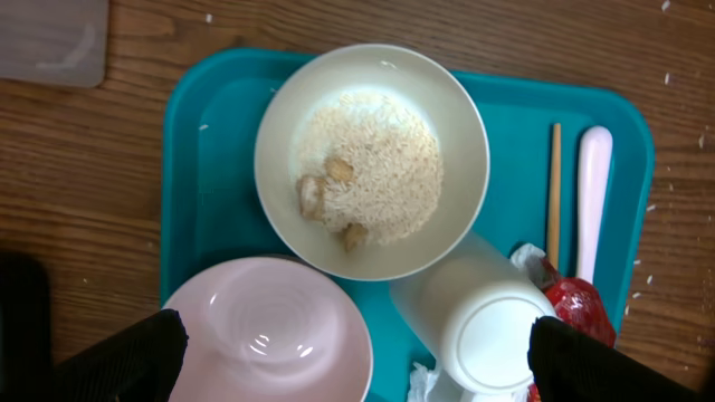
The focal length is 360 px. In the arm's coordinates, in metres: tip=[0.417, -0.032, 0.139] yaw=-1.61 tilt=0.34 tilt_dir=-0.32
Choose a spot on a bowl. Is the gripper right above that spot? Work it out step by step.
Bowl: pixel (385, 68)
Going straight down, the gripper lands at: (336, 231)
Offset right in the image ≈ 0.025 m
Offset up in the image ≈ 0.091 m
Image right, in the arm's axes = (cos(yaw), sin(yaw)) = (cos(-1.61), sin(-1.61)) = (-0.039, -0.999)
Image up, in the arm's axes = (-sin(yaw), cos(yaw)) = (0.999, -0.039)
Move = offset right * image right + offset up * image up = 0.025 * (-0.039, -0.999) + 0.091 * (0.999, -0.039) = (0.090, -0.029) m
Target = tip + move = (0.417, -0.032) + (0.090, -0.029) = (0.507, -0.061) m
Length of the move = sqrt(0.090^2 + (-0.029)^2) = 0.095 m
Lined up (within 0.02 m)? 0.095 >= 0.02, so no
